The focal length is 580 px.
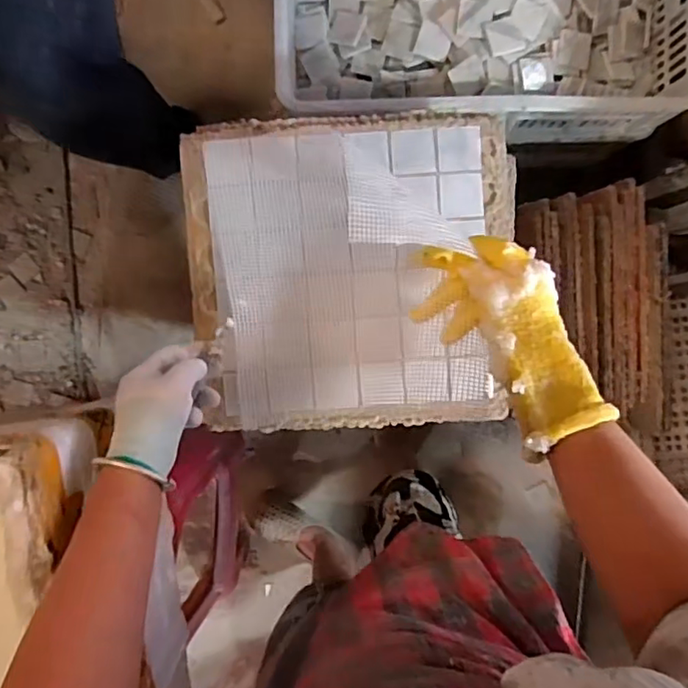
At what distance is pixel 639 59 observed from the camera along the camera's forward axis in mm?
912

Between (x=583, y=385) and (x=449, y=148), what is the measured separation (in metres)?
0.323

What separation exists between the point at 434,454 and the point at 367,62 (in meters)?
0.787

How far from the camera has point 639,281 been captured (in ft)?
2.906

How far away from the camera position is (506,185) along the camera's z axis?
2.156 feet

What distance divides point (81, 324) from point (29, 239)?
207 mm

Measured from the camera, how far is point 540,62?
0.840m

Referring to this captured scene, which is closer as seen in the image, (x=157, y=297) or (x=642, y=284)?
(x=642, y=284)

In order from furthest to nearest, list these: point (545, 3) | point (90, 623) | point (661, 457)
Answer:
point (661, 457) > point (545, 3) > point (90, 623)

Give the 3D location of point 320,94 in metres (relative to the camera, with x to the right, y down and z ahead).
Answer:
(-0.036, -0.380, 0.890)

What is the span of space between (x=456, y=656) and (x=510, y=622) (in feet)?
0.400

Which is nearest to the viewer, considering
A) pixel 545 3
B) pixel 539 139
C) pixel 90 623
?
pixel 90 623

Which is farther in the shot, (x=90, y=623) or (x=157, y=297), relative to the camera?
(x=157, y=297)

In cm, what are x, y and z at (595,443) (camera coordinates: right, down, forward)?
(19.2, 7.6, 44.4)

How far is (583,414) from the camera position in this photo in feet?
1.479

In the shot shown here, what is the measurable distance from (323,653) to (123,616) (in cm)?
19.7

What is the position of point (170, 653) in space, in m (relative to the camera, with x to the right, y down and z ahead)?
(-0.194, 0.346, 0.656)

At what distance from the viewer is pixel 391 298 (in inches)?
25.82

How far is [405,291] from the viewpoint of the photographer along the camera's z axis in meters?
0.656

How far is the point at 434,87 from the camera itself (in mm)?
859

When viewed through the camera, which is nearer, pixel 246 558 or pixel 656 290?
pixel 656 290

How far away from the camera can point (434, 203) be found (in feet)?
2.135

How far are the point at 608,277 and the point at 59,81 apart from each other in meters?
0.769
